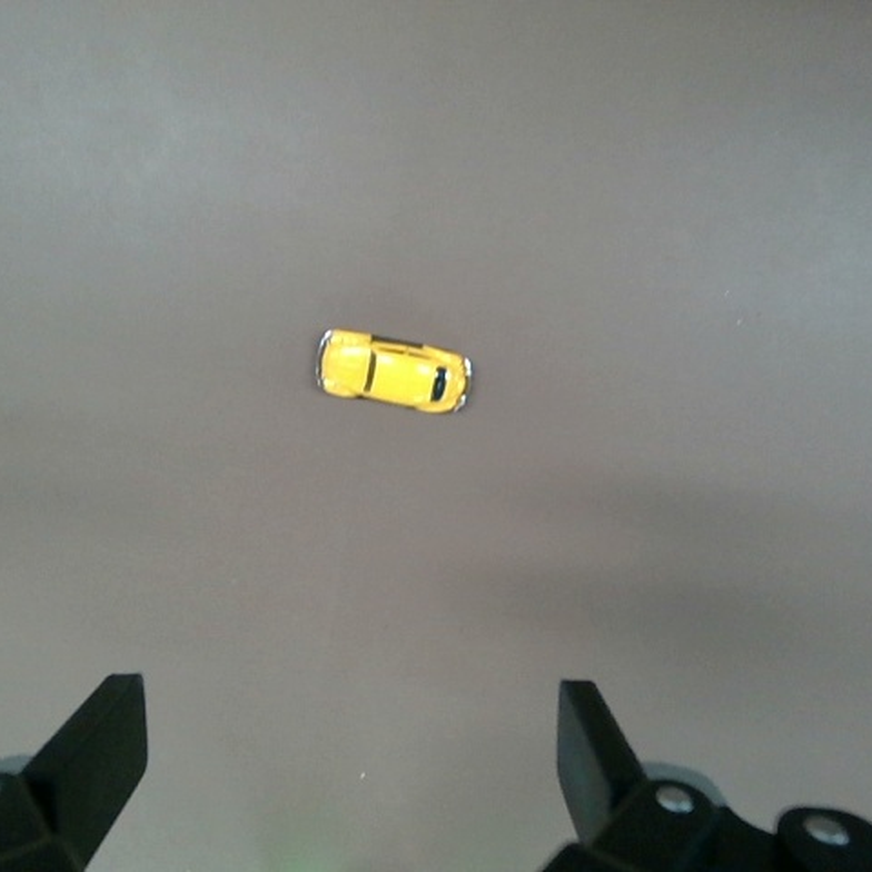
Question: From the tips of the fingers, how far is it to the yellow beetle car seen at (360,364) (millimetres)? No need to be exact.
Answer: 354 mm

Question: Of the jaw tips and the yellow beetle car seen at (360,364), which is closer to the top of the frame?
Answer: the yellow beetle car seen at (360,364)

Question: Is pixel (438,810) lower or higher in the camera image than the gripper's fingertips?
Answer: lower

